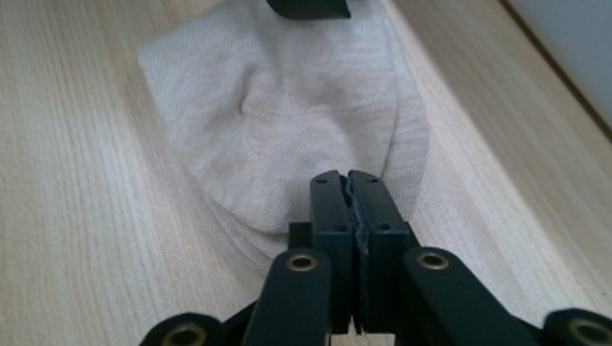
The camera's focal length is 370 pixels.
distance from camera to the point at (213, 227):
12.4 centimeters
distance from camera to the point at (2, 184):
12.7 centimeters
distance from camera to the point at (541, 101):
14.6 centimeters
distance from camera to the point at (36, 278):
11.6 centimeters
